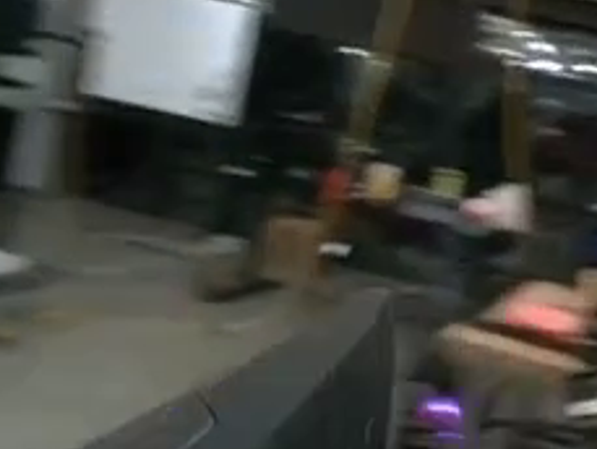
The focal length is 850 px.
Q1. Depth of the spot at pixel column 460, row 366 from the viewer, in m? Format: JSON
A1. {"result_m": 2.34}

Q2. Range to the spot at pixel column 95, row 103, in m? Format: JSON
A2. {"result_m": 5.77}

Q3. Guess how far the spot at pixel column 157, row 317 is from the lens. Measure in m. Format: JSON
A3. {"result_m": 4.92}

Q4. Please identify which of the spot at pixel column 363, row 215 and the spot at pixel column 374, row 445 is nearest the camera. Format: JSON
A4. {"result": "spot at pixel column 374, row 445"}

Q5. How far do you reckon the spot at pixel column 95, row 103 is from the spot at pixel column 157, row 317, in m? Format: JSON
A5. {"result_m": 1.61}

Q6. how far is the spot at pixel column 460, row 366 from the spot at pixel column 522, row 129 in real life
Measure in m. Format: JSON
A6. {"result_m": 3.20}

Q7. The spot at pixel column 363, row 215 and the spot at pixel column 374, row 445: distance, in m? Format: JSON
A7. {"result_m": 5.22}

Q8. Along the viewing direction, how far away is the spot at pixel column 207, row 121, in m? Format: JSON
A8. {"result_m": 5.59}

